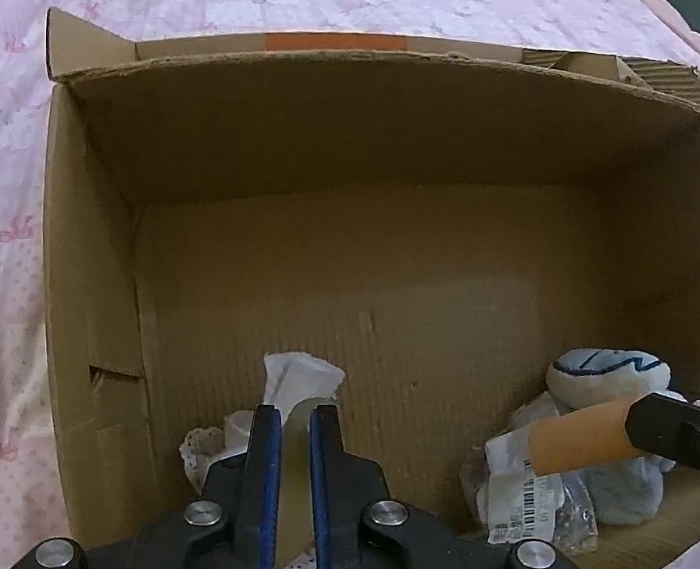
Do you have the box in sight? (Y/N)

Y.

How far is the spot at (204,151) from me, looking through this camera? Round it. Don't use digits.

Seventeen centimetres.

Which is the far one, the spot at (83,431) or the spot at (191,6)?

The spot at (191,6).

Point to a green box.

No green box in this image.

